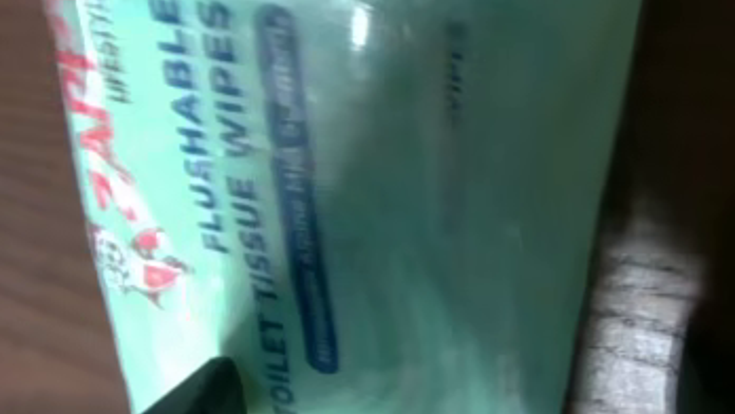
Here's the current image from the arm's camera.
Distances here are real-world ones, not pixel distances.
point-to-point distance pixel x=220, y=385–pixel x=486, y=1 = 2.3 inches
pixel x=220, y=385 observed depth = 3.6 inches
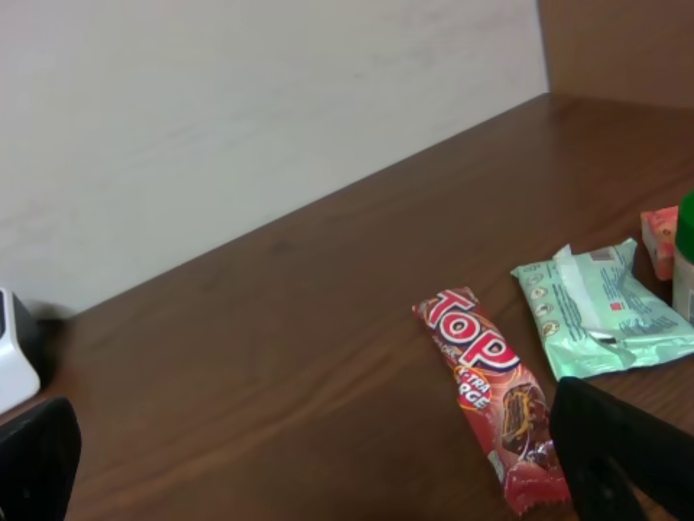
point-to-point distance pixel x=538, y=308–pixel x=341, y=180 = 15.5 inches
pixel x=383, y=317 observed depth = 15.5 inches
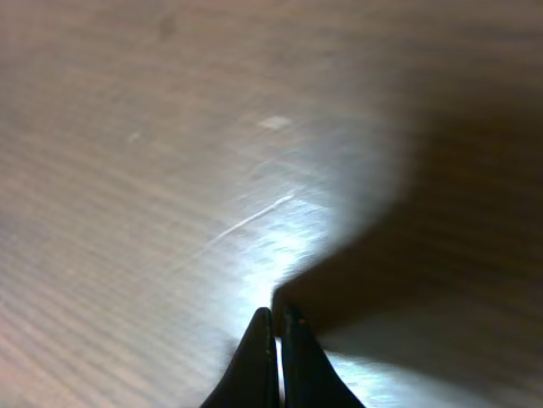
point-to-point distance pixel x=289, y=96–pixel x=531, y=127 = 1.9 inches
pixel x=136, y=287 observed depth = 4.7 inches
